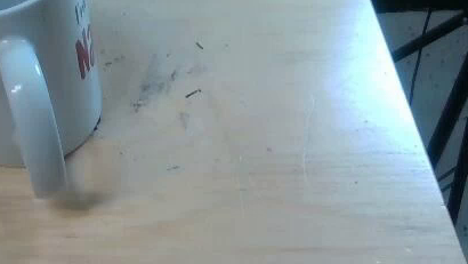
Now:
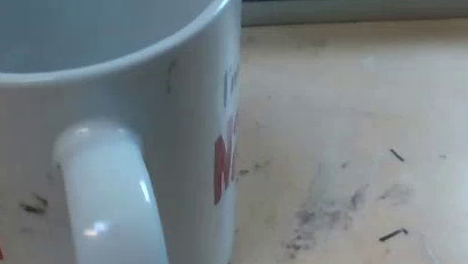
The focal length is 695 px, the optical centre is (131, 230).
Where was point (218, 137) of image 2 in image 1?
[77, 41]
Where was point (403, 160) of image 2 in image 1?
[203, 49]
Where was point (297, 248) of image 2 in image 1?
[139, 105]
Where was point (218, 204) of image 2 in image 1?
[85, 79]
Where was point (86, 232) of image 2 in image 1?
[12, 91]
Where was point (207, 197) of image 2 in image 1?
[76, 75]
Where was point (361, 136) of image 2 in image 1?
[179, 35]
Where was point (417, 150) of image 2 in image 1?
[211, 41]
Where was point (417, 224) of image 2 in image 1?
[207, 86]
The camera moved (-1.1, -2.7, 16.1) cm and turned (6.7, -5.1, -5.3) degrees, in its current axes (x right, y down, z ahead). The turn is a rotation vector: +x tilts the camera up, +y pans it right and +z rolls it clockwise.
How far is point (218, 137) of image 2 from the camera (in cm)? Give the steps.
Same point in image 1: (77, 41)
Lens distortion: small
Corrected for the turn = (77, 41) rotated by (-6.7, 5.1, 5.3) degrees = (153, 125)
Disparity in x = 153 - 218 = -65 px
Pixels from centre = 153 - 131 = 22 px
Depth = (focal length × move right - pixels from centre × move ahead) / disparity = (695 × (-1.1) - 22 × 16.1) / (-65) = (-764.5 - 354.2) / (-65) = -1118.7 / (-65) = 17.2 cm
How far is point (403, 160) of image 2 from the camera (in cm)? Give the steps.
Same point in image 1: (203, 49)
Lens distortion: small
Corrected for the turn = (203, 49) rotated by (-6.7, 5.1, 5.3) degrees = (277, 142)
Disparity in x = 277 - 403 = -126 px
Pixels from centre = 277 - 131 = 146 px
Depth = (focal length × move right - pixels from centre × move ahead) / disparity = (695 × (-1.1) - 146 × 16.1) / (-126) = (-764.5 - 2350.6) / (-126) = -3115.1 / (-126) = 24.7 cm
